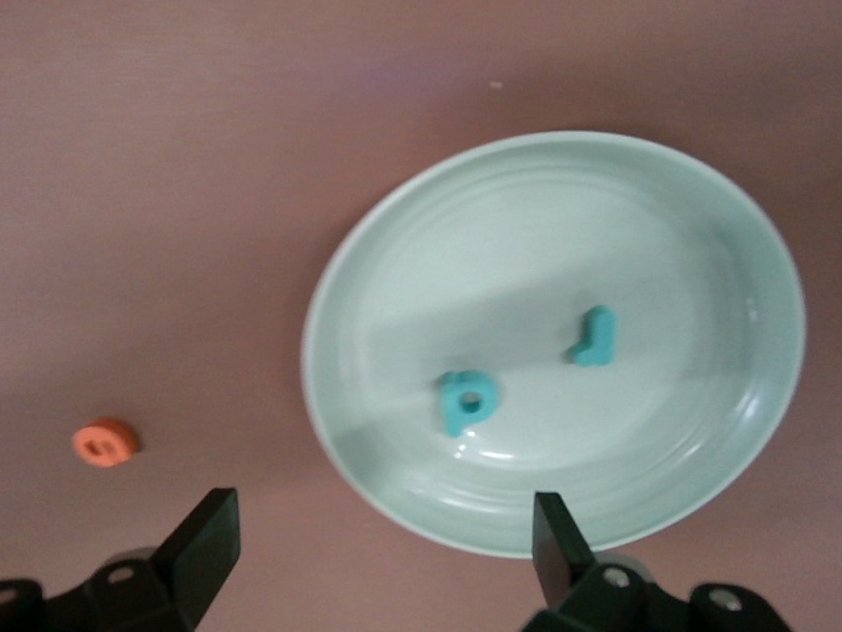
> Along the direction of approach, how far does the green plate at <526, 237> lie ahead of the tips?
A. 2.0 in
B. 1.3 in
A. 2.0 in
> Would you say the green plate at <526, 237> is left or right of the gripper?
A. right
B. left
A. right
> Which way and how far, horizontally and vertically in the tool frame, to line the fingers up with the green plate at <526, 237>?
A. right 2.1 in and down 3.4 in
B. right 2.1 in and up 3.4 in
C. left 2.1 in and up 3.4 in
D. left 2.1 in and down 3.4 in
B. right 2.1 in and up 3.4 in
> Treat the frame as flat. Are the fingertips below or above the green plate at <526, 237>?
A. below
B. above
A. below
